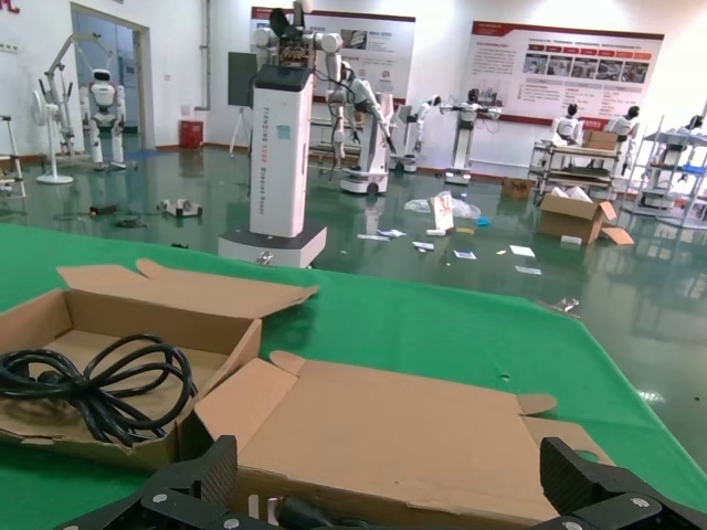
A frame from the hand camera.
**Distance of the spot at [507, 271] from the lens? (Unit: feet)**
around 11.3 feet

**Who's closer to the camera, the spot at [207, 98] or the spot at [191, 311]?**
the spot at [191, 311]

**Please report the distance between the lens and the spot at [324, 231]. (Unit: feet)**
around 9.7 feet

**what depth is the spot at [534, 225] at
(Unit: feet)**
around 16.3 feet

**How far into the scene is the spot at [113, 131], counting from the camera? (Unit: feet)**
around 18.0 feet

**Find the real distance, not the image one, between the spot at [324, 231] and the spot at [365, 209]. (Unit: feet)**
around 6.6 feet

